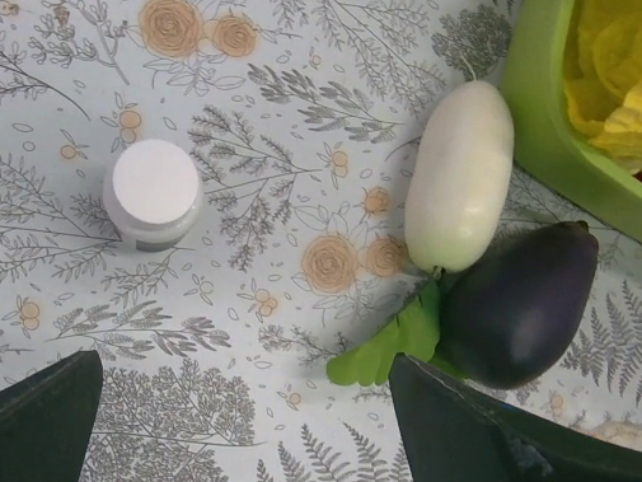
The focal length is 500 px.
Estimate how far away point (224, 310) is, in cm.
32.1
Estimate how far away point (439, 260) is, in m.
0.316
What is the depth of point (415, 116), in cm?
34.9
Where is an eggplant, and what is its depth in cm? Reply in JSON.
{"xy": [512, 312], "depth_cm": 29.0}
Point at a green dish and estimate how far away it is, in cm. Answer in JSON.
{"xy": [549, 148], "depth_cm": 31.0}
